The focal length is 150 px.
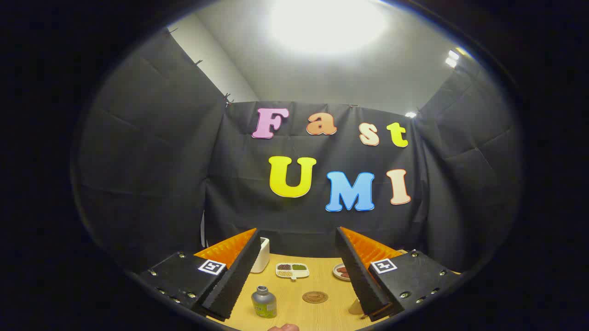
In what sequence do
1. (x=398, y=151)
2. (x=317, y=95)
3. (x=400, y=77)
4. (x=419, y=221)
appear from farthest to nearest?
(x=317, y=95)
(x=400, y=77)
(x=398, y=151)
(x=419, y=221)

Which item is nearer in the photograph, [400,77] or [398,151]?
[398,151]

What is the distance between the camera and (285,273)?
535 millimetres

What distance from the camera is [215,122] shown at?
0.978 metres

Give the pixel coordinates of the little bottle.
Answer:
(263, 302)

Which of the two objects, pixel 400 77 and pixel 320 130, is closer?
pixel 320 130

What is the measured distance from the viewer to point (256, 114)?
1.118 metres

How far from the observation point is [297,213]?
87.2 centimetres

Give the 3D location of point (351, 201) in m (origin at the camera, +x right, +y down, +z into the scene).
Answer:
(0.328, 0.215, 0.889)

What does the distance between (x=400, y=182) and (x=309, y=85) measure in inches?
85.82

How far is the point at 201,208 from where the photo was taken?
82.1 cm

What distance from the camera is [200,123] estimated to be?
32.72 inches

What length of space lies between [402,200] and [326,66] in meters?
2.164

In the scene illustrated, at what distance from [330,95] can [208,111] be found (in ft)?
6.811

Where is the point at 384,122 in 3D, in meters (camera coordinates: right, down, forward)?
(0.747, -0.493, 1.102)

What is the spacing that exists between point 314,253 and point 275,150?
0.806 meters

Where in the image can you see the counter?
(318, 281)

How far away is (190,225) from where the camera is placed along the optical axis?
70.1 cm

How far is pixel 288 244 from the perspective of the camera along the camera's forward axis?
0.811 m
